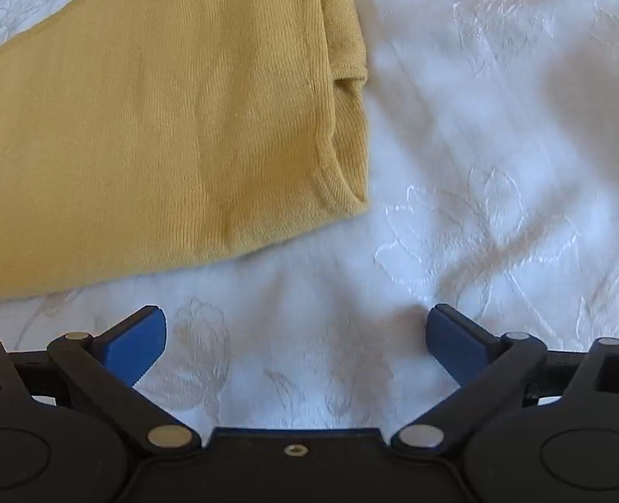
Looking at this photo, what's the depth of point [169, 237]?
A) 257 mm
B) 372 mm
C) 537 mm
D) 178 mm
D
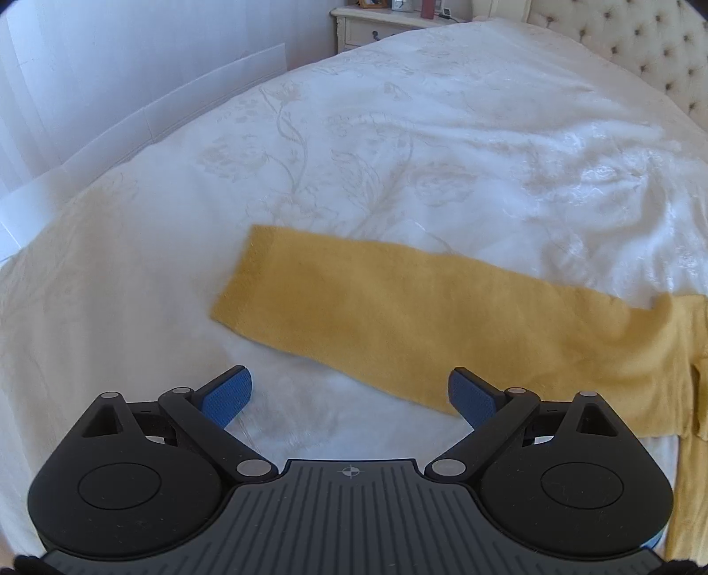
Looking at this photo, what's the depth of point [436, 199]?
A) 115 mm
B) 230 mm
B
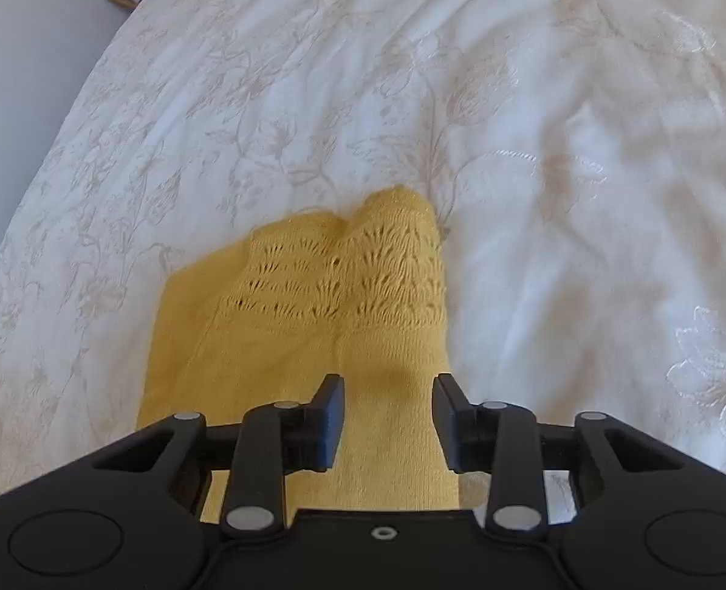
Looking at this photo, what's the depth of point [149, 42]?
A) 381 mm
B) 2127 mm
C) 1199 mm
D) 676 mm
D
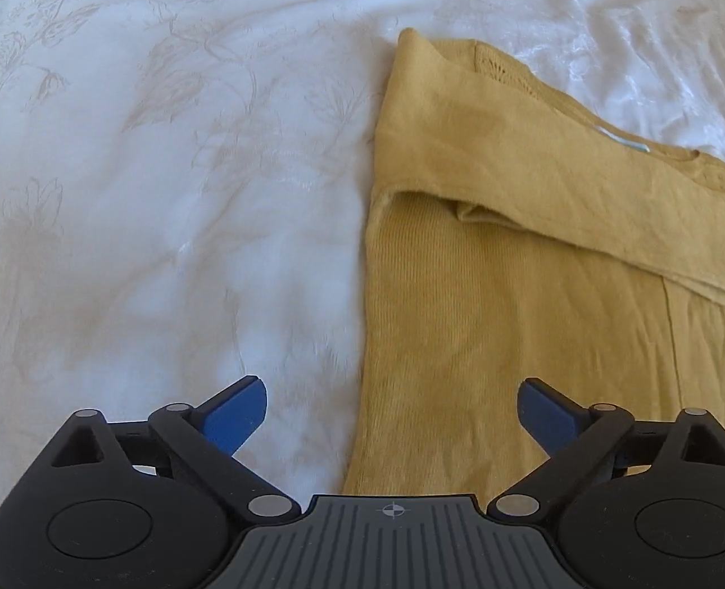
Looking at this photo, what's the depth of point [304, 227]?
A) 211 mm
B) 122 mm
A
